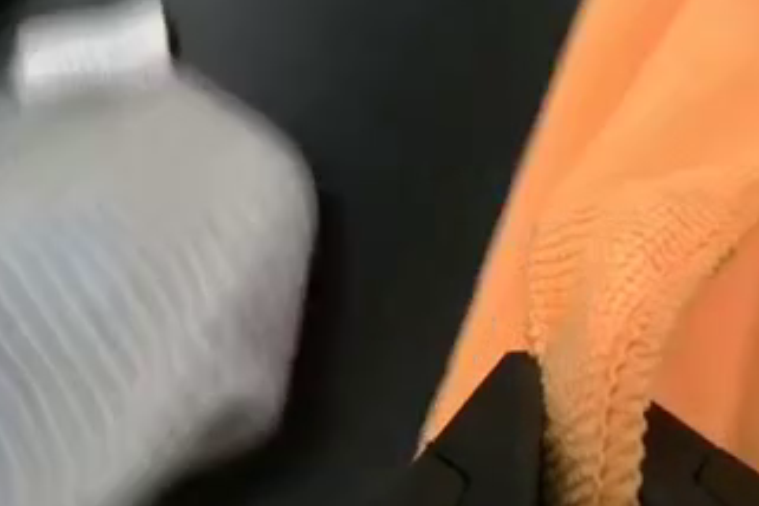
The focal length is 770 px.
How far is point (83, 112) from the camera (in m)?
0.250
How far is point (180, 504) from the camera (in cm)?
18.5
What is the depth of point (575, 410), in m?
0.083
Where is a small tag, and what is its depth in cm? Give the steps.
Pixel: (98, 48)
Opposite edges: (13, 69), (167, 30)
Apparent size = √((167 - 13)² + (69 - 30)²) = 159 px
True size ≈ 5.3 cm
Distance = focal length · true size / apparent size = 770 · 5.3 / 159 = 25.7 cm
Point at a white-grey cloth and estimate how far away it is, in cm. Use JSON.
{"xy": [34, 344], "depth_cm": 20.2}
